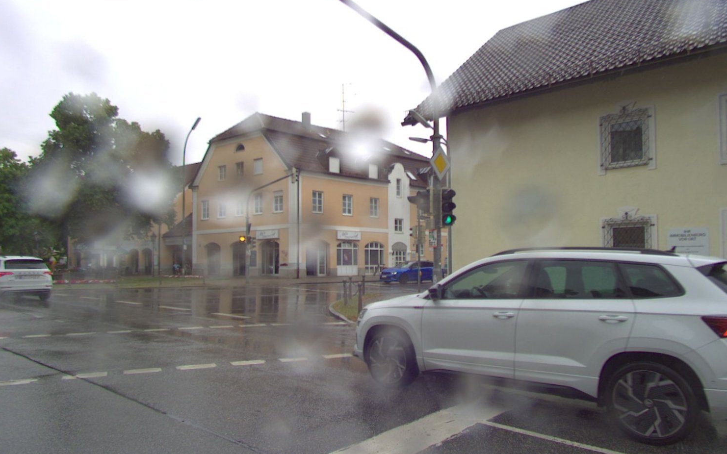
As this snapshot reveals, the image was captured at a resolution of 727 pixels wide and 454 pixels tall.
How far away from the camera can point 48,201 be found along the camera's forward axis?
3235cm

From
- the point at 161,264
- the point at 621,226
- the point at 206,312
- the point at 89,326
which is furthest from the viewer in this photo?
the point at 161,264

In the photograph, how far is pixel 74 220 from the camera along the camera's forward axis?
1301 inches

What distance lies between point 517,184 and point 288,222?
938 inches

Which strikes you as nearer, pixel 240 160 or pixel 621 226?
pixel 621 226

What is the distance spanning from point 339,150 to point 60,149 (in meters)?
21.6

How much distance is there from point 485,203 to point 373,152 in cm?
3120

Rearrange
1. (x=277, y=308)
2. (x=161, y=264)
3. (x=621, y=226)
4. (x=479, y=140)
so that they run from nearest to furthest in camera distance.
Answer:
(x=621, y=226)
(x=479, y=140)
(x=277, y=308)
(x=161, y=264)

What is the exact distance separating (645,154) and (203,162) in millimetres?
36604

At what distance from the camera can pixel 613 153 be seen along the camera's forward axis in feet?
44.9

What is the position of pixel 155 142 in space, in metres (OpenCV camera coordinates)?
(-16.21, -6.40, 37.82)

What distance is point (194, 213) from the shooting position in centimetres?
4335

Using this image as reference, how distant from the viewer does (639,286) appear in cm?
409

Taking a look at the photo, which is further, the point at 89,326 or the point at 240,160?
the point at 240,160

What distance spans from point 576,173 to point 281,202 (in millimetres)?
26505

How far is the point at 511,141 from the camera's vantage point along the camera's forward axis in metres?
15.1

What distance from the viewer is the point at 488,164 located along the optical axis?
1560 centimetres

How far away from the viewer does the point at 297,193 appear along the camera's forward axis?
36.4m

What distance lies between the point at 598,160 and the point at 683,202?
2284 mm

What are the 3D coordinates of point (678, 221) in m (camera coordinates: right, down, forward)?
(7.69, -0.12, 12.23)

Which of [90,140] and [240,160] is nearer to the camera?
[90,140]

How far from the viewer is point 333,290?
38337 millimetres

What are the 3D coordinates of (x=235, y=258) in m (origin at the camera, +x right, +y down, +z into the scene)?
(-12.22, 2.92, 46.05)
